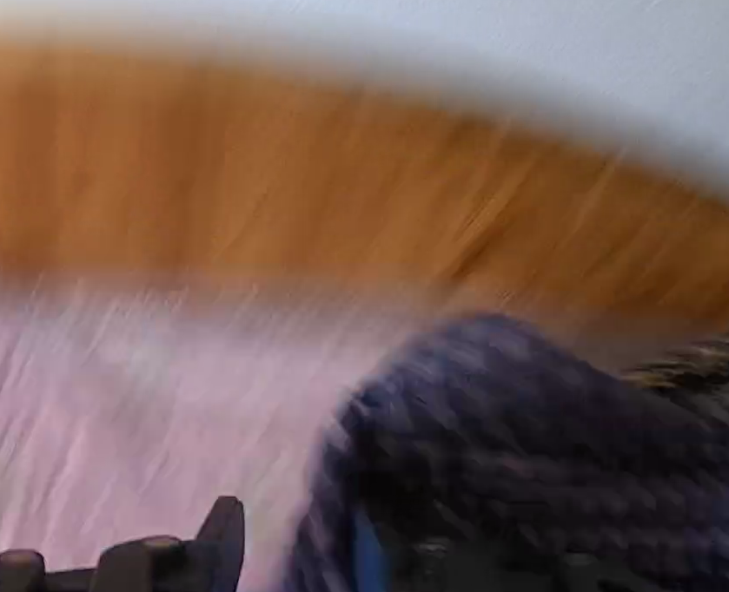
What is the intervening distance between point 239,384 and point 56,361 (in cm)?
13.2

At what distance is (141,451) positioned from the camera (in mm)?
396

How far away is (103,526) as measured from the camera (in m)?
0.350

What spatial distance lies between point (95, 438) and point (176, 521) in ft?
0.264

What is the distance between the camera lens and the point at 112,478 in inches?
14.79

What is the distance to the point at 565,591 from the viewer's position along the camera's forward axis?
0.272 ft

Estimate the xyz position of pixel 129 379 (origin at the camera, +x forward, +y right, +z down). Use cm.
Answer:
(42.7, -16.3, 5.7)

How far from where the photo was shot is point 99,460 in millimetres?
382

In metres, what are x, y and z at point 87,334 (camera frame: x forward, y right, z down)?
(0.434, -0.198, 0.025)

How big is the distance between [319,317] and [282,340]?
0.119ft

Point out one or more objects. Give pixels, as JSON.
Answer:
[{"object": "wooden headboard", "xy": [208, 175]}]

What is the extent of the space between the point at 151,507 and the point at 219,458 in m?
0.058

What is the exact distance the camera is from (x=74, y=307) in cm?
44.1

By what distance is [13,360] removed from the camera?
405 millimetres

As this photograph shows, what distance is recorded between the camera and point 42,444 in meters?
0.376
